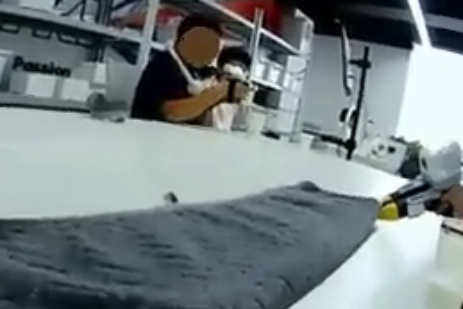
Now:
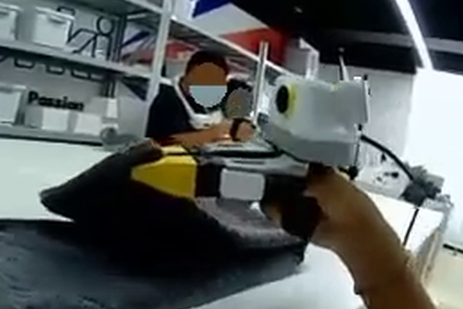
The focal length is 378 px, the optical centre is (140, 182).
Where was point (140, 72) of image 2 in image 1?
[130, 36]
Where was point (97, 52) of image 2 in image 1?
[86, 16]
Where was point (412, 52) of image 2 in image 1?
[409, 27]
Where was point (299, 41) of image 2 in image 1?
[294, 10]
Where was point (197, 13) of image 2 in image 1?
out of view
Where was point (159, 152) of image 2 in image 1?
moved
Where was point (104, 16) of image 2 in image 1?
out of view
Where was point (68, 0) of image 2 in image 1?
out of view
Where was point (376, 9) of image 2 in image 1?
out of view
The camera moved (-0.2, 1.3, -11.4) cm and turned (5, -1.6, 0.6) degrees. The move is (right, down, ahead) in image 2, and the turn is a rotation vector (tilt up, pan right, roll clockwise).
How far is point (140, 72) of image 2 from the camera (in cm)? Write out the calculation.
Same point in image 1: (130, 36)
Lens distortion: too large to triangulate
Estimated depth ≈ 290.2 cm
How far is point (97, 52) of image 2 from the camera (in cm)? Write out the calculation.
Same point in image 1: (86, 16)
Lens distortion: too large to triangulate
Estimated depth ≈ 330.5 cm
